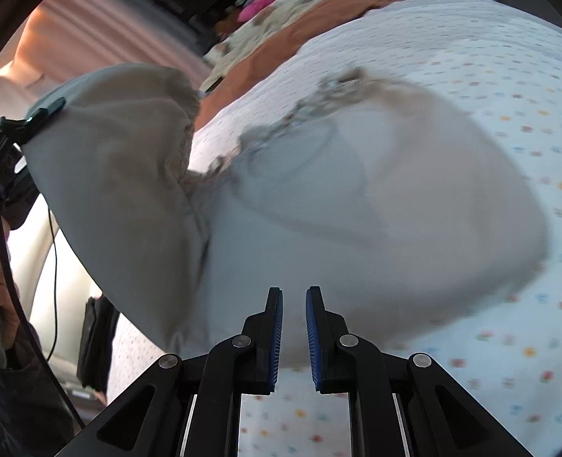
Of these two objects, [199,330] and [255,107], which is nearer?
[199,330]

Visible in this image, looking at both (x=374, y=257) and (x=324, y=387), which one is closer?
(x=324, y=387)

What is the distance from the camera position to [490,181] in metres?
0.130

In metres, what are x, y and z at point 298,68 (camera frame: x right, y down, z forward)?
(0.040, -0.419, 0.522)

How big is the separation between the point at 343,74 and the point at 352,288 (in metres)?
0.361

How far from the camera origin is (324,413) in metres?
0.139

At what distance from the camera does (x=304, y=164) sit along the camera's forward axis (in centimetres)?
28.4

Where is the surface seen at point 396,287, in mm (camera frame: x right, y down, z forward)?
(83, 42, 153)

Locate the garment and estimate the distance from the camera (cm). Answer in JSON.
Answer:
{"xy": [368, 219], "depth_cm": 19.4}

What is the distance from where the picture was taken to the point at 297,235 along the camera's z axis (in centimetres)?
23.9

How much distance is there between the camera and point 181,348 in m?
0.271

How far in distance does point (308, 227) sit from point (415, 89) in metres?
0.220

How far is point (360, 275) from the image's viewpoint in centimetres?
17.6

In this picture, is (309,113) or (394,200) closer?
(394,200)

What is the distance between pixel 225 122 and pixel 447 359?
737 millimetres

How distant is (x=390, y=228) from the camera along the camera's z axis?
0.577 feet

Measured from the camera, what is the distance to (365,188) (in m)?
0.210

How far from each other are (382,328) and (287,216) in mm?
155

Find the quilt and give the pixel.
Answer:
(504,83)
